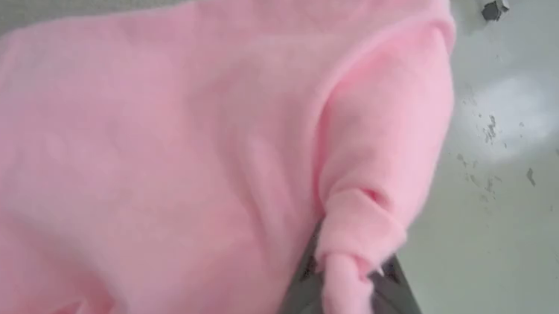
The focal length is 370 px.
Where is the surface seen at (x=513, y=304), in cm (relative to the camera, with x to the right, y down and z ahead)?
(55.5, 35.1, 77.9)

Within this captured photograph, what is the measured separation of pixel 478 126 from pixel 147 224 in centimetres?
102.4

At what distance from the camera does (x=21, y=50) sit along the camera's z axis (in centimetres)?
14.2

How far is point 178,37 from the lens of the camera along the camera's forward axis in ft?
0.443

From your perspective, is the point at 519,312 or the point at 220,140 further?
the point at 519,312

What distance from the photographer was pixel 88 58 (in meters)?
0.138

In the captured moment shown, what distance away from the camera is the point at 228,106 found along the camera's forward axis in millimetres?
118

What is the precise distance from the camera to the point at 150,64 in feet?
0.440

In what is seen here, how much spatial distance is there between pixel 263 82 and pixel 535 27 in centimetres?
163.3

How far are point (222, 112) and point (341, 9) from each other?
1.90 inches

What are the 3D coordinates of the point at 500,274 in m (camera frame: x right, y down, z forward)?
(0.528, 0.279, 0.796)

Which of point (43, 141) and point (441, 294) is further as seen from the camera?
point (441, 294)

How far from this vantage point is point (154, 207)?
11.3cm

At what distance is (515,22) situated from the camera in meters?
1.259

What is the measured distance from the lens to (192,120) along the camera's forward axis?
0.123m

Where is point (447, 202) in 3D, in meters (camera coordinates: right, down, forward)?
(0.387, 0.104, 0.799)

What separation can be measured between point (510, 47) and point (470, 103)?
1.321 ft

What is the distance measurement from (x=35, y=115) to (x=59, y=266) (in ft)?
0.161

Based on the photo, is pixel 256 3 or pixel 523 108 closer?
pixel 256 3

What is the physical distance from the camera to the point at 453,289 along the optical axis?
0.720m

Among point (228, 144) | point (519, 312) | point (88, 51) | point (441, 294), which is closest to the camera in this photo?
point (228, 144)

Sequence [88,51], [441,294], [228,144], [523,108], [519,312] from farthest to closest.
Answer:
1. [523,108]
2. [519,312]
3. [441,294]
4. [88,51]
5. [228,144]
